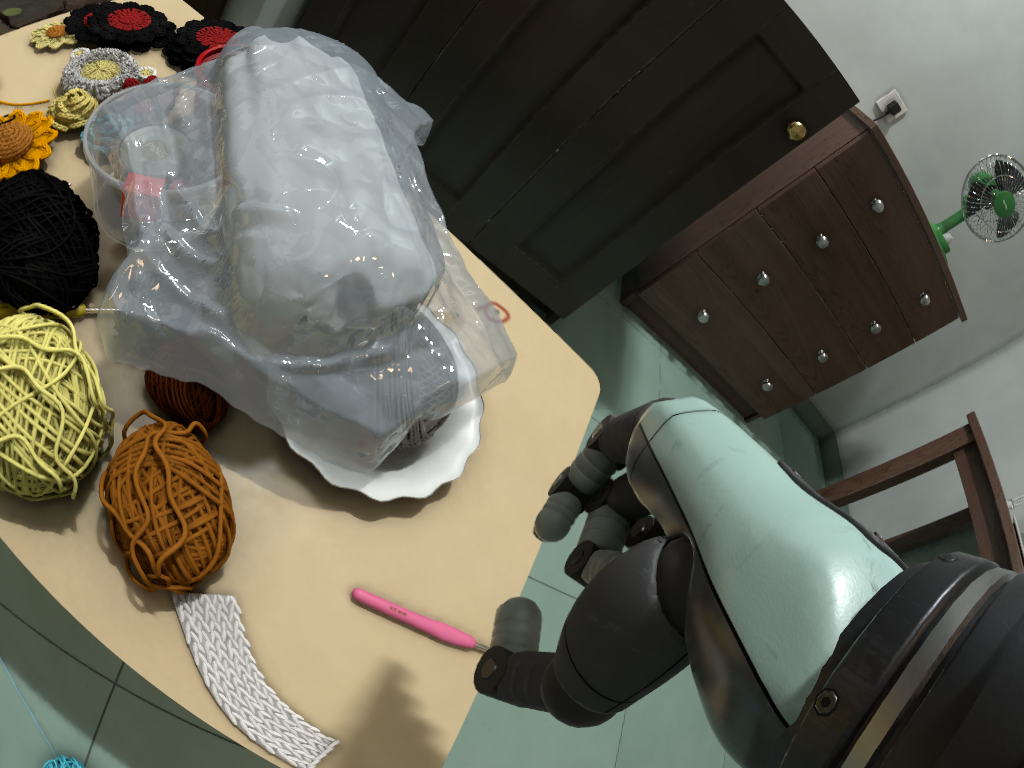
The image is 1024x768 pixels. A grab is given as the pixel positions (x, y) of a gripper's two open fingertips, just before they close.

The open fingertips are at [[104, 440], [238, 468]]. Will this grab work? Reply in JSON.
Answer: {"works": false, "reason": "blocked"}

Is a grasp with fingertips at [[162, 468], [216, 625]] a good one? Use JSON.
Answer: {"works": false, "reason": "finger_hits_object"}

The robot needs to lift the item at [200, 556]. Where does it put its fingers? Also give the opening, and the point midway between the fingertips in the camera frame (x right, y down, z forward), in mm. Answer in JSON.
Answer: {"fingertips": [[92, 521], [241, 485]], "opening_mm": 90, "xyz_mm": [-182, 63, 213]}

